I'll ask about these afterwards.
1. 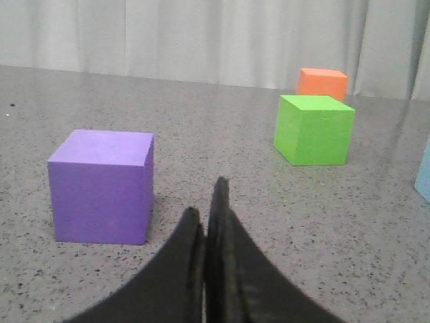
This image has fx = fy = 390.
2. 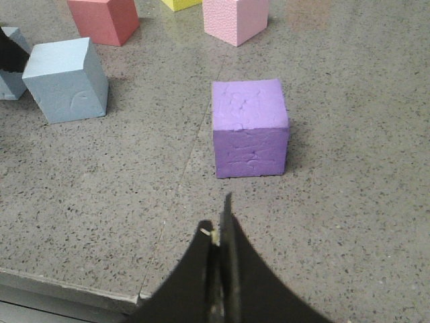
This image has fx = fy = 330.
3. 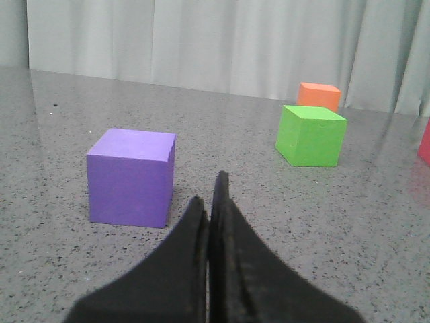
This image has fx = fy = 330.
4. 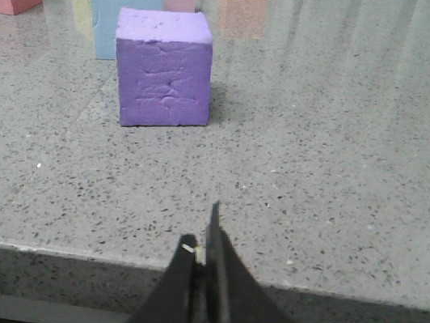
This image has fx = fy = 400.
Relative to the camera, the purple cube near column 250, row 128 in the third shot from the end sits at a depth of 25 cm.
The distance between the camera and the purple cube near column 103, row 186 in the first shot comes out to 24 cm.
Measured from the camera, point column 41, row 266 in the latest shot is 18 cm away.
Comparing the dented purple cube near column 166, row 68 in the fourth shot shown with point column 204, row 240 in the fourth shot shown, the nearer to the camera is point column 204, row 240 in the fourth shot shown.
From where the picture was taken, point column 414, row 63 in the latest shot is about 39 cm away.
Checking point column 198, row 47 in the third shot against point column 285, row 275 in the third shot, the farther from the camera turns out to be point column 198, row 47 in the third shot.
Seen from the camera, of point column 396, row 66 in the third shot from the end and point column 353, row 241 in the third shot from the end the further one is point column 396, row 66 in the third shot from the end.
